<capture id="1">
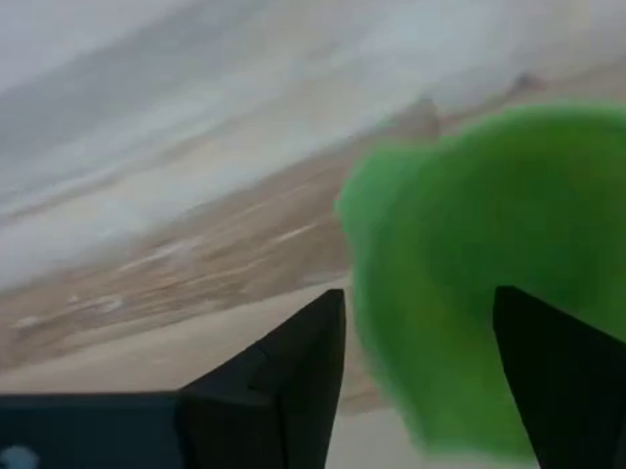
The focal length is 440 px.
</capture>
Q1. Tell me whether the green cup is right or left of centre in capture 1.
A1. right

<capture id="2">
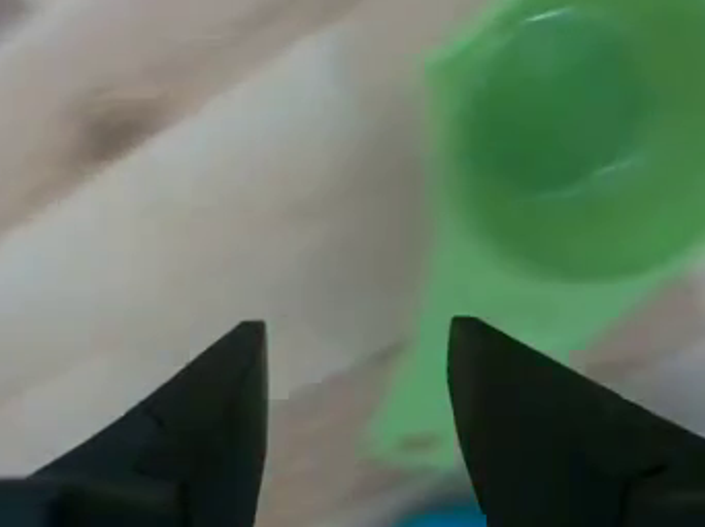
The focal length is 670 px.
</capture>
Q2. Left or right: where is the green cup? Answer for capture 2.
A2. right

